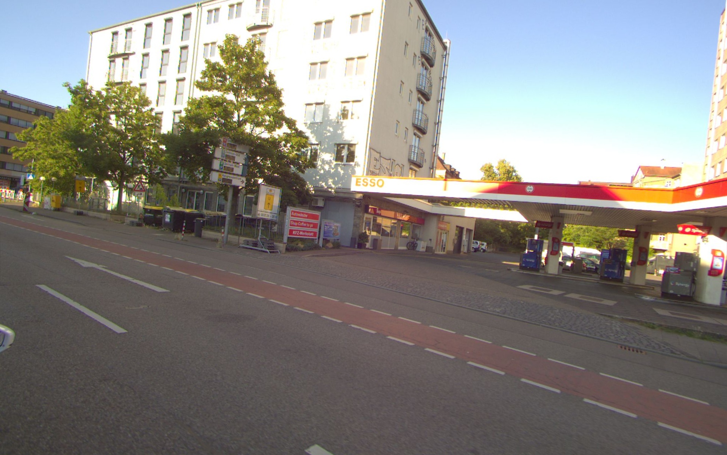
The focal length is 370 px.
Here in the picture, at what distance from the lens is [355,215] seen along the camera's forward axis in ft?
79.5

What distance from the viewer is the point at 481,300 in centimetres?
1121

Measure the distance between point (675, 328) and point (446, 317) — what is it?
19.3ft

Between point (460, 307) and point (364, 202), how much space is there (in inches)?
581

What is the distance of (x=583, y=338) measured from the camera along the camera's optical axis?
27.3 feet

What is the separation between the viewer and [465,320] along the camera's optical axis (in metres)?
8.48

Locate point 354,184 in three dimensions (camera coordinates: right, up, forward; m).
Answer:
(-0.63, 3.06, 22.53)

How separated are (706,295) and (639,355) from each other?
38.5 feet

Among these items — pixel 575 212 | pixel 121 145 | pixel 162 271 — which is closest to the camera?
pixel 162 271

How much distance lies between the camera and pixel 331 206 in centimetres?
2513

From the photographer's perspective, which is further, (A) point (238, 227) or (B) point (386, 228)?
(B) point (386, 228)

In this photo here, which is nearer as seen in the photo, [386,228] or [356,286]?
[356,286]

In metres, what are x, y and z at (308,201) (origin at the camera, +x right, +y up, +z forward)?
(-3.39, 2.09, 22.42)

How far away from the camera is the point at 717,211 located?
545 inches

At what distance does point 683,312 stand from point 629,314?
12.3 ft

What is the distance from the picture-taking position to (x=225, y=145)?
1861 cm

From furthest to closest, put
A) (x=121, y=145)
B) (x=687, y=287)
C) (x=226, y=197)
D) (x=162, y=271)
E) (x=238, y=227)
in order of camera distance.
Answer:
(x=121, y=145) → (x=226, y=197) → (x=238, y=227) → (x=687, y=287) → (x=162, y=271)

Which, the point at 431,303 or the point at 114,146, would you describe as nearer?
the point at 431,303

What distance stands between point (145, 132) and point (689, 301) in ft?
108

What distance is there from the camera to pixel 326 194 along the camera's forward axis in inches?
997

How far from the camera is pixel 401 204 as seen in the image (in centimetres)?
2722

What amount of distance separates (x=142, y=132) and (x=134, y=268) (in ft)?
71.0

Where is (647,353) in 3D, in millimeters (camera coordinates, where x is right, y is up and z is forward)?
(5861, -2308, 7750)
